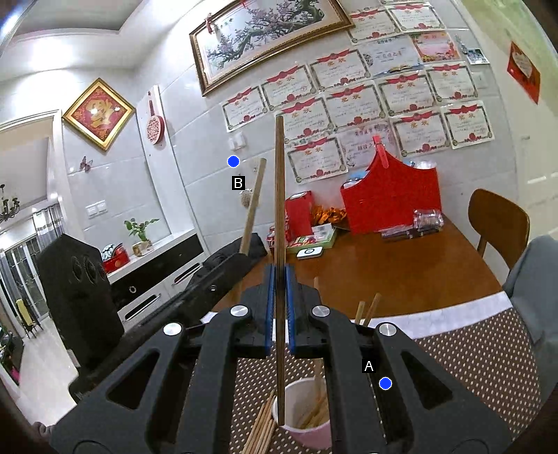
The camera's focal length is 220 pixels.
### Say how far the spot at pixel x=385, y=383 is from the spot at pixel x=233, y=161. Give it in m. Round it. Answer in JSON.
{"estimate_m": 1.3}

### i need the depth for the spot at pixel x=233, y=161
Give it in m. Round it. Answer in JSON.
{"estimate_m": 1.2}

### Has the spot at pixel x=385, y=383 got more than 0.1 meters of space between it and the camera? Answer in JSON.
{"estimate": false}

